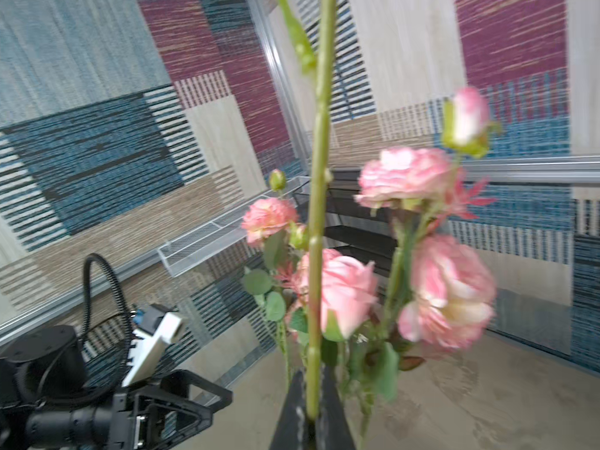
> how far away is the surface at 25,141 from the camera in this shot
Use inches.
around 22.5 in
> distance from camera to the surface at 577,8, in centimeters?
around 34.1 cm
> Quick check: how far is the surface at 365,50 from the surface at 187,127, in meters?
around 0.454 m
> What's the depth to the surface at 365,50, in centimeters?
around 59.1 cm
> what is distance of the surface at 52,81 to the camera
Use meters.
around 0.583 m
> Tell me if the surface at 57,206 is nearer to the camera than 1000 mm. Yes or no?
yes
